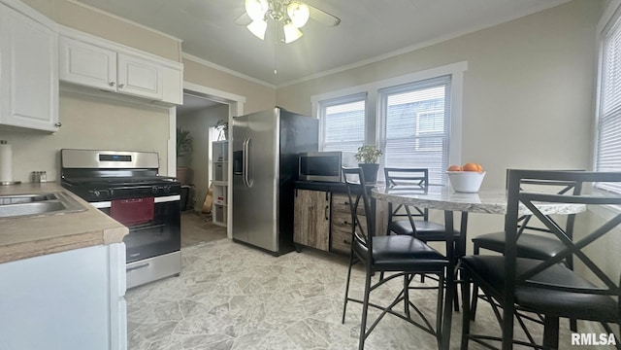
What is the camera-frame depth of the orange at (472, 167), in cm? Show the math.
Edge pixels: (462, 167), (482, 168)
Real span parallel to the image plane ≈ 11.9 cm
Apparent span = sqrt((482 - 462)^2 + (168 - 167)^2) = 20 px
Focal length ≈ 260 px
Distance from the camera = focal length * real span / apparent span = 260 * 11.9 / 20 = 154.7 cm
